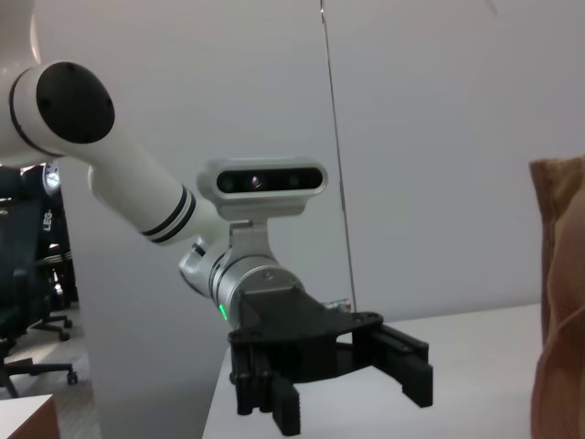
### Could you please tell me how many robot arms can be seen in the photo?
There is one robot arm in view.

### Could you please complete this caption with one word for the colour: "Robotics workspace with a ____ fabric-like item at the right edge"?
Brown

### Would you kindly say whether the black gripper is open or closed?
The gripper is open.

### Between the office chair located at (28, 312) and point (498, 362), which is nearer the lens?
Point (498, 362).

